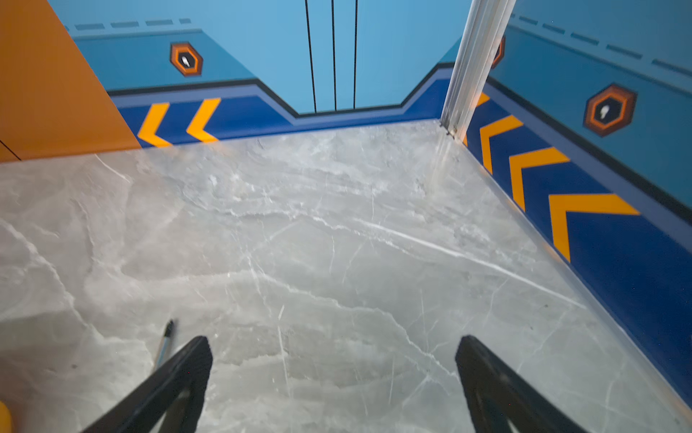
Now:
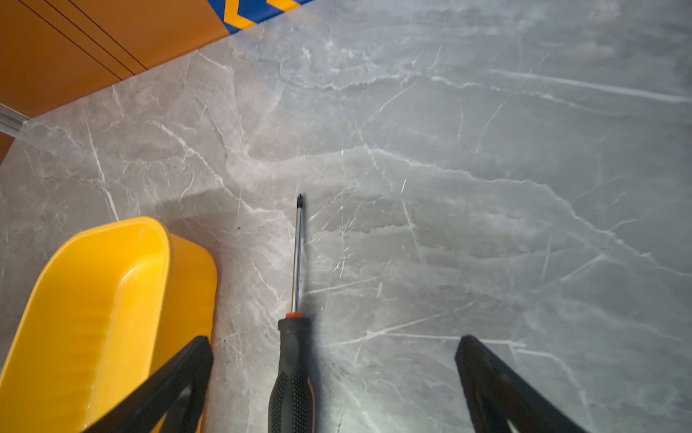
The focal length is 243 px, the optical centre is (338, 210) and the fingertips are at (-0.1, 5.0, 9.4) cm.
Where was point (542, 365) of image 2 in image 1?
out of view
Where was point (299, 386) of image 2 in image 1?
out of view
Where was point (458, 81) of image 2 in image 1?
[332, 223]
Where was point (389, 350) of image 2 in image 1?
out of view
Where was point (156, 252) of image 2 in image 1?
out of view
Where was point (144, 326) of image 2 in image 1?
out of view
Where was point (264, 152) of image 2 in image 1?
[142, 268]
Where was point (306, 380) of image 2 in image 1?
out of view
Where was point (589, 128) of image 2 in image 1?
[414, 269]
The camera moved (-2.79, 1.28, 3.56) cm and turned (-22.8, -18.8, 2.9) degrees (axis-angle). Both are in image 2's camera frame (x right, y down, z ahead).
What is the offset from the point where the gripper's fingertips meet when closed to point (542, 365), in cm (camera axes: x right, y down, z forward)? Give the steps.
In image 1: out of view, so can't triangulate
Estimated depth ≈ 14.4 cm
Right of the camera ≈ 12.1 cm
Down from the camera ≈ 8.6 cm
From the fingertips = (right, down, depth) − fingertips = (12.1, 8.6, 14.4) − (-0.1, 5.0, 9.4) = (12.2, 3.6, 5.0) cm
Between the fingers? no
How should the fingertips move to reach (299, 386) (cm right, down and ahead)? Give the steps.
In image 1: out of view, so can't triangulate
Estimated depth ≈ 16.2 cm
Right of the camera ≈ -2.6 cm
Down from the camera ≈ 11.0 cm
From the fingertips = (right, down, depth) − fingertips = (-2.6, 11.0, 16.2) − (-0.1, 5.0, 9.4) = (-2.5, 6.0, 6.8) cm
Between the fingers? no
